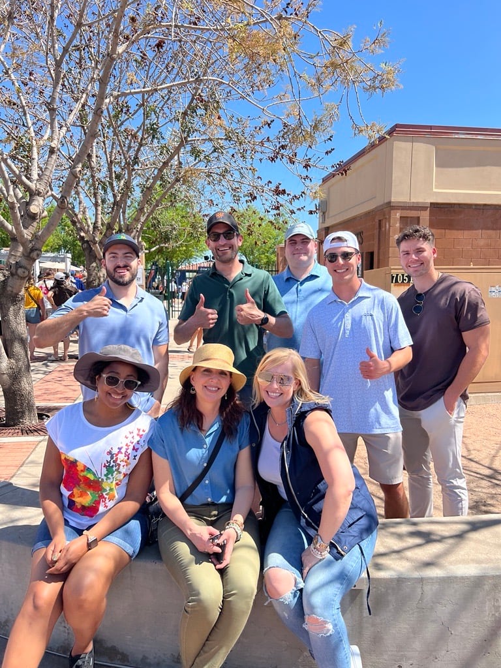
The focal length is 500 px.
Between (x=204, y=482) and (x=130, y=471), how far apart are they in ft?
1.21

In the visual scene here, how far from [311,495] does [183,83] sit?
6833 mm

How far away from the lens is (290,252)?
3590mm

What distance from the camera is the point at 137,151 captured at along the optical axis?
974cm

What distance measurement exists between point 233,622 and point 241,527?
14.8 inches

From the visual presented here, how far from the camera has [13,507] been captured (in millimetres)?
2824

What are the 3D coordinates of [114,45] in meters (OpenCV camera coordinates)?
(-1.50, -3.18, 5.52)

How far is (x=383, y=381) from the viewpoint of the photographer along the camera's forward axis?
9.23 ft

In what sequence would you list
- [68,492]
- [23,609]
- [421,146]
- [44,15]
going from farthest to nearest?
1. [421,146]
2. [44,15]
3. [68,492]
4. [23,609]

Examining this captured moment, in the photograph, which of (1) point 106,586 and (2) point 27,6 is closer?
(1) point 106,586

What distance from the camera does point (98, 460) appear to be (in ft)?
7.84

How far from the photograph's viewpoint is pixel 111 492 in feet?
7.87

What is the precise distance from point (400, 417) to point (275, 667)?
1.62 meters

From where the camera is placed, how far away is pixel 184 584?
6.85ft

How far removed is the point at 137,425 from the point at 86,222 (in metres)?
9.31

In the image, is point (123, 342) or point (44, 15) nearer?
point (123, 342)

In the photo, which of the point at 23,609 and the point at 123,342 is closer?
the point at 23,609

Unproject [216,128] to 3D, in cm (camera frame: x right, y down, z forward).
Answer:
(-56, -335, 815)

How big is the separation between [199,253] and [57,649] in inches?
1633

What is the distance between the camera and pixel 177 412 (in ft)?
8.21

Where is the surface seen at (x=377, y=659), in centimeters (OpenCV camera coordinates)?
(57, 147, 227)

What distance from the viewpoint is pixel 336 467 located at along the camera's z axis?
2.12m

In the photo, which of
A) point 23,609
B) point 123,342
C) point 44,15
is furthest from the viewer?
point 44,15
